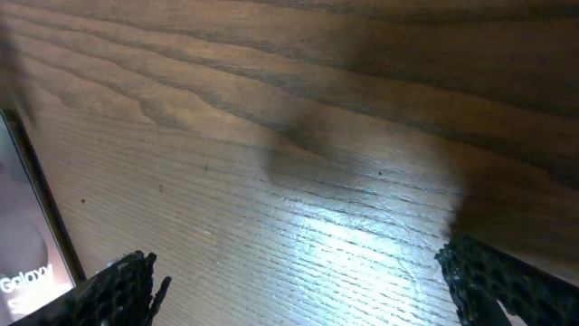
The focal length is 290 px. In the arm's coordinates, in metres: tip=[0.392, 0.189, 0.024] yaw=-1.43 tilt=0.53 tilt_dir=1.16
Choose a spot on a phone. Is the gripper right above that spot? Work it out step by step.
Phone: at (41, 271)
Where the gripper would land: (322, 232)
Gap right in the image ≈ -0.224 m
Gap up in the image ≈ -0.072 m
Image right, in the arm's axes = (cos(yaw), sin(yaw)) = (cos(-1.43), sin(-1.43)) = (0.140, -0.990)
Image up, in the arm's axes = (-sin(yaw), cos(yaw)) = (0.990, 0.140)
Move = gap right · image right + gap up · image up = -0.224 · (0.140, -0.990) + (-0.072) · (0.990, 0.140) = (-0.103, 0.212) m
Target = tip + move = (0.392, 0.189) + (-0.103, 0.212) = (0.289, 0.401) m
Distance to move = √((-0.103)² + 0.212²) = 0.236 m
Lined up (within 0.02 m)? 0.236 ≥ 0.02, so no
